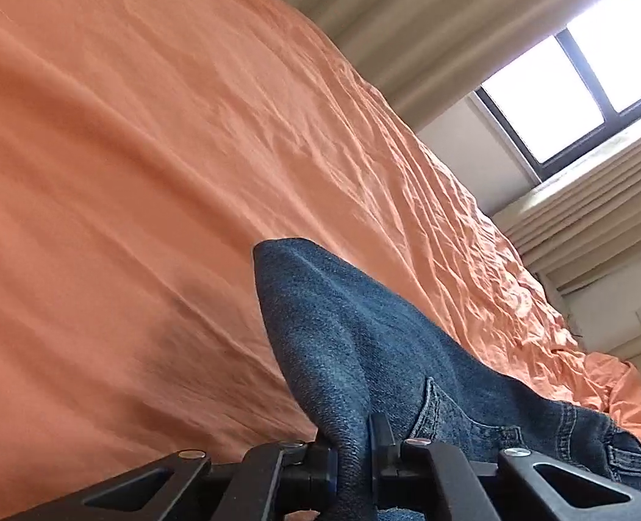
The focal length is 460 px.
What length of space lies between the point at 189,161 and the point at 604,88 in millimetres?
1894

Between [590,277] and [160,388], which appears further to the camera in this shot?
[590,277]

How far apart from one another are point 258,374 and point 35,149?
0.183 metres

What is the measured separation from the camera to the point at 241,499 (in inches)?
2.89

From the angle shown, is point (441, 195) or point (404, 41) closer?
point (441, 195)

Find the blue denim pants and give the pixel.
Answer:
(358,346)

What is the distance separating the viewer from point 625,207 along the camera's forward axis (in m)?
1.601

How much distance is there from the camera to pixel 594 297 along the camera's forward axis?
1.883m

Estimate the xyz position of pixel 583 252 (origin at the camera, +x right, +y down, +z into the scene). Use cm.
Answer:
(118.2, -6.3, 179.9)

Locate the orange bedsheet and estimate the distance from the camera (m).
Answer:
(83,163), 0.234 m

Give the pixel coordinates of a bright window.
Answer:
(631,53)

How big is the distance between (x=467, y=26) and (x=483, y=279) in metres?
1.021

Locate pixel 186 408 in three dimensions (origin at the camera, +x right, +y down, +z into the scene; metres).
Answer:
(-0.066, 0.069, 0.203)

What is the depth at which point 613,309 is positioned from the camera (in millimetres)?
1750

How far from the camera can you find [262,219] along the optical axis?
348 millimetres

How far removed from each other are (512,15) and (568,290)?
4.376ft

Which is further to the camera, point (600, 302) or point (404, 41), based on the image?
point (600, 302)

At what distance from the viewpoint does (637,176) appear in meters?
1.503

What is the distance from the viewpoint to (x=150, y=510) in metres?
0.067

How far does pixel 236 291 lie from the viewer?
0.927ft
